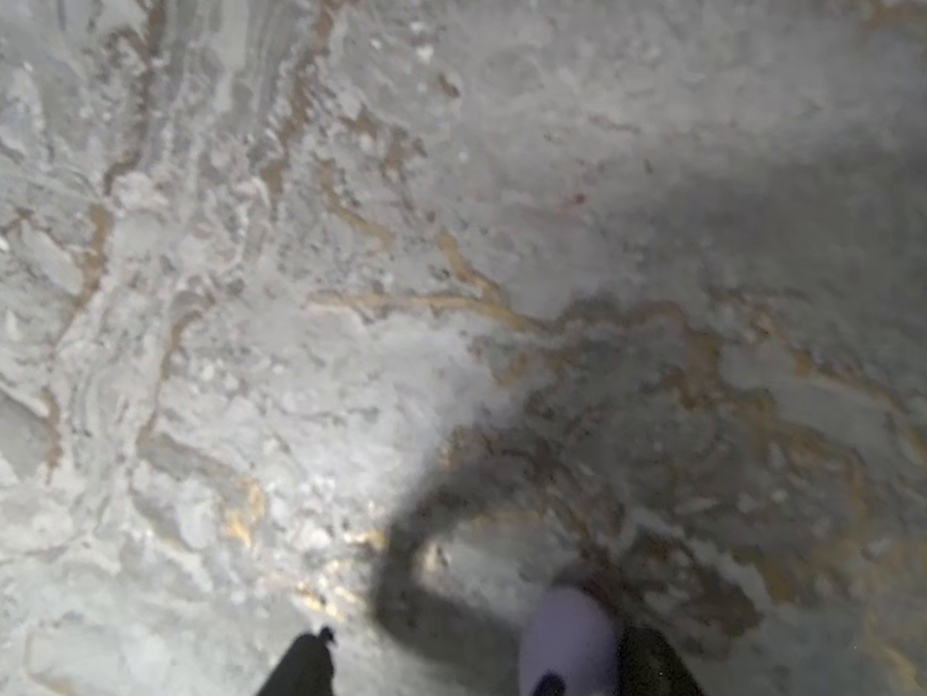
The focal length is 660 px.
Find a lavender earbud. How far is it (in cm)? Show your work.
Pixel: (566, 648)
Endpoints: (520, 693), (615, 694)
Size in pixels = sqrt((615 - 520)^2 + (694 - 693)^2) = 95 px
Actual size: about 1.4 cm
Distance from the camera = focal length * actual size / size in pixels = 660 * 1.4 / 95 = 9.7 cm
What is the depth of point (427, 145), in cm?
9.6
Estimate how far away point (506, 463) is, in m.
0.099
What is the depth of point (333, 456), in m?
0.105
